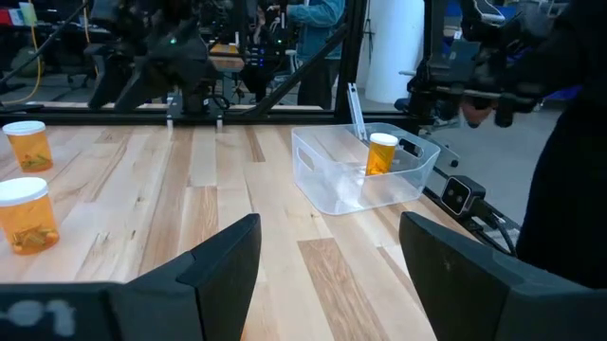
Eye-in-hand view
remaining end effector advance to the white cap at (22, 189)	0.174 meters
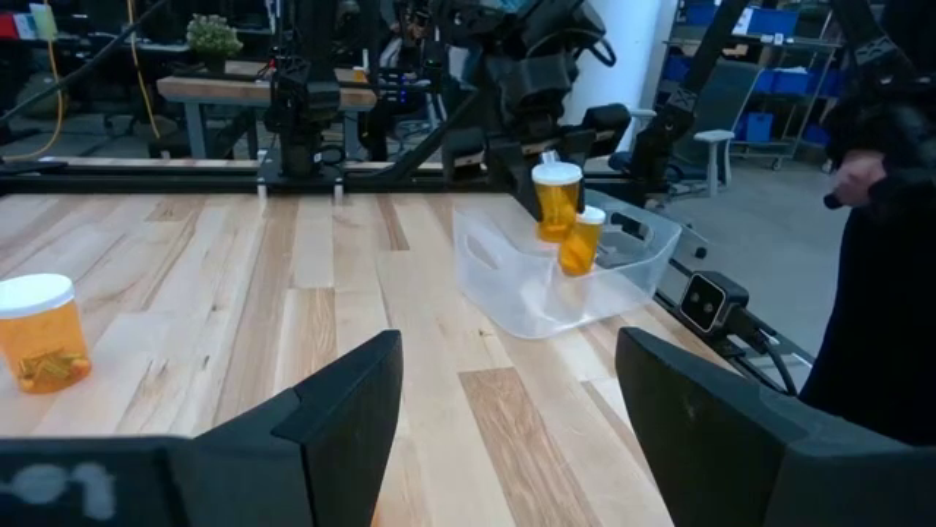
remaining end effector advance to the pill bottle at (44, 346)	0.163 meters
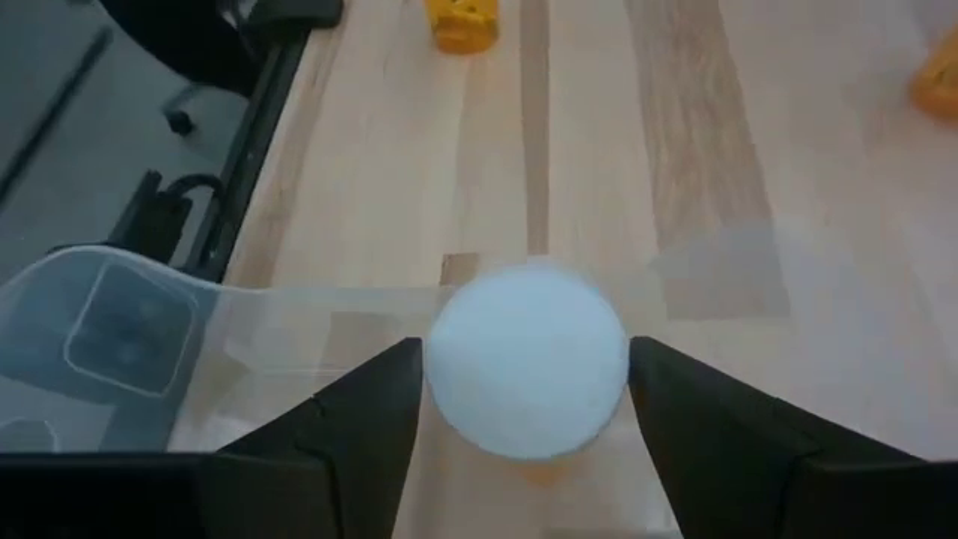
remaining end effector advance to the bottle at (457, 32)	0.193 meters
